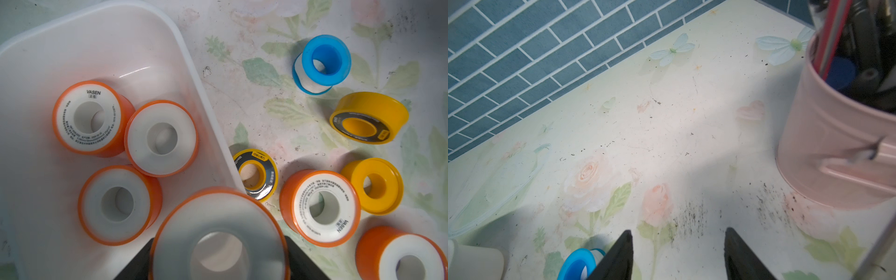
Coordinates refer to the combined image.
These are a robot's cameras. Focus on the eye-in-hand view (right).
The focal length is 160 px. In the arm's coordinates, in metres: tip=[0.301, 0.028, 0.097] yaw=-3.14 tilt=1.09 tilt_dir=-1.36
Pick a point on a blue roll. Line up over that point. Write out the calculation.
Blue roll: pixel (579, 264)
Where the gripper would land: (706, 245)
Error right in the image ≈ -0.150 m
Error up in the image ≈ -0.018 m
Image right, in the arm's axes = (cos(yaw), sin(yaw)) = (cos(-3.14), sin(-3.14)) = (-1.000, -0.002)
Image up, in the arm's axes = (-sin(yaw), cos(yaw)) = (0.002, -1.000)
Move = error right * image right + error up * image up = -0.150 * (-1.000, -0.002) + (-0.018) * (0.002, -1.000) = (0.150, 0.018) m
New position = tip + move = (0.301, 0.028) + (0.150, 0.018) = (0.451, 0.046) m
Distance to move = sqrt(0.150^2 + 0.018^2) = 0.151 m
Already lined up (within 0.02 m)? 0.151 >= 0.02, so no
